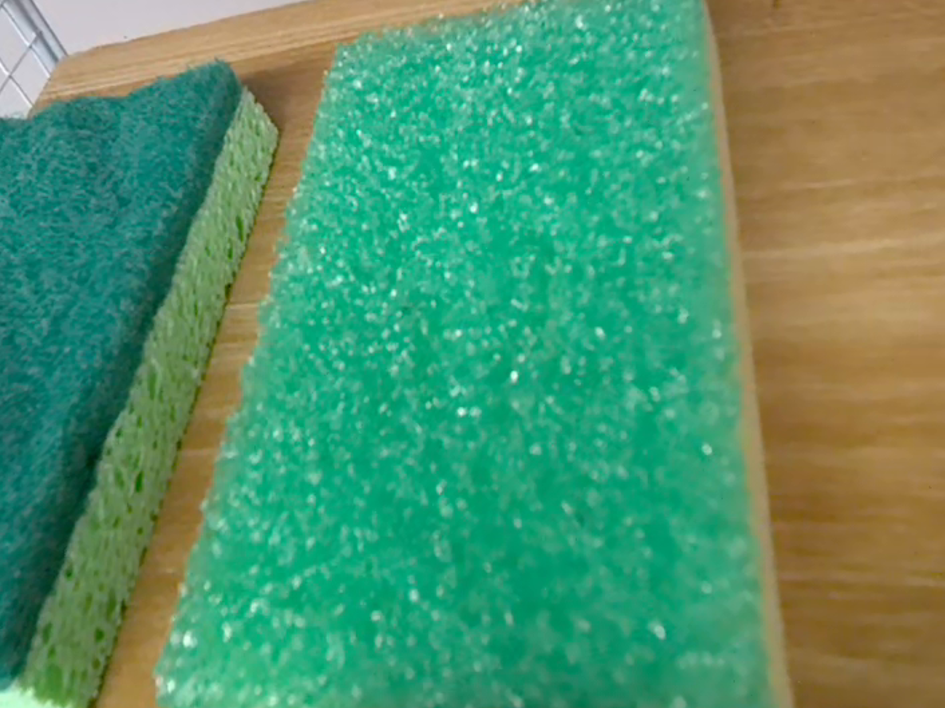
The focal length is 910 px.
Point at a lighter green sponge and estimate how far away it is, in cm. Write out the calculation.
Location: (490, 378)
Opposite edges: (227, 427), (746, 367)
Apparent size = sqrt((746 - 227)^2 + (427 - 367)^2) = 522 px
True size: about 6.7 cm
Distance from the camera = focal length * true size / apparent size = 910 * 6.7 / 522 = 11.7 cm
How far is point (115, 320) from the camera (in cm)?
14.6
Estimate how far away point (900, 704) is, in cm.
9.6
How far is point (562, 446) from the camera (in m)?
0.105
